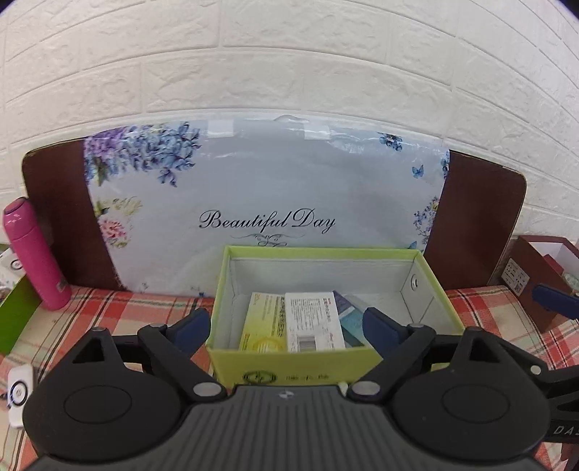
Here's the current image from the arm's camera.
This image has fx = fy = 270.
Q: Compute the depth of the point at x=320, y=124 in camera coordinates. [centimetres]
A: 28.3
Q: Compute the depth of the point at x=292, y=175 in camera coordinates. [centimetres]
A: 30.7
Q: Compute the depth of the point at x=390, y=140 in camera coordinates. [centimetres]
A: 29.0
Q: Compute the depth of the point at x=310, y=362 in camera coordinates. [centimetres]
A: 24.0
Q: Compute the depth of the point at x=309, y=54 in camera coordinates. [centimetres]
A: 24.8
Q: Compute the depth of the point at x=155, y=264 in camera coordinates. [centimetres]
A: 36.5
